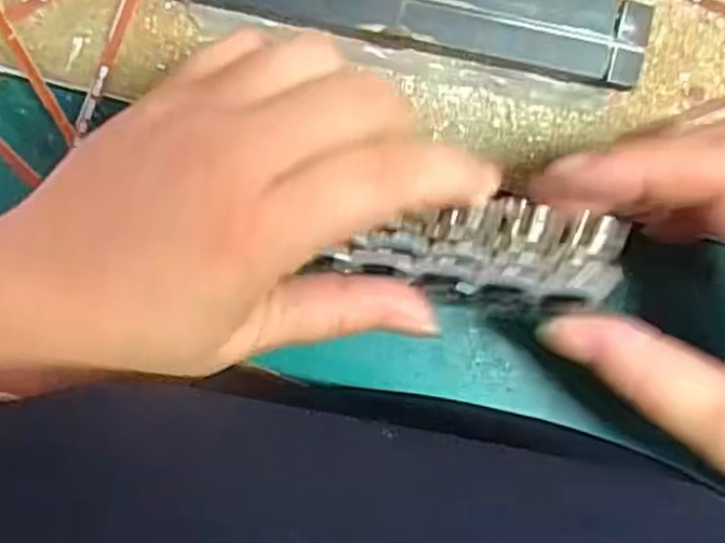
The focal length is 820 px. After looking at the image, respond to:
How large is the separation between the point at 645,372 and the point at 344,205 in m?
0.09

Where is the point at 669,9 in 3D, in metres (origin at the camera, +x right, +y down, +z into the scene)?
(0.101, -0.086, 0.274)

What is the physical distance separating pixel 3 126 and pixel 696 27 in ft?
0.76

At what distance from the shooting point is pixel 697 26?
27.4cm

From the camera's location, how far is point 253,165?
0.20 meters

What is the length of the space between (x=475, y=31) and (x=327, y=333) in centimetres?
10.2

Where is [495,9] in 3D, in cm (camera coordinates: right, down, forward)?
(4.0, -7.9, 25.3)

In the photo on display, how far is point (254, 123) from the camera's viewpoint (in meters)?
0.20

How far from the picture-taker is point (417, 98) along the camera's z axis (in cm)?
27.1

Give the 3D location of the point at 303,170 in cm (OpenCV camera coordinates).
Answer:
(-1.4, -2.4, 20.0)

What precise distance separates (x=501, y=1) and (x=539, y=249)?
7.8cm

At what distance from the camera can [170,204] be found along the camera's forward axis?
20.0 cm

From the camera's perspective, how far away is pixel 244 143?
0.665 ft

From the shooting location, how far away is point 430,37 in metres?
0.25

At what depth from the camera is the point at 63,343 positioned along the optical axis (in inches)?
8.01

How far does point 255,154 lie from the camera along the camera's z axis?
0.20m
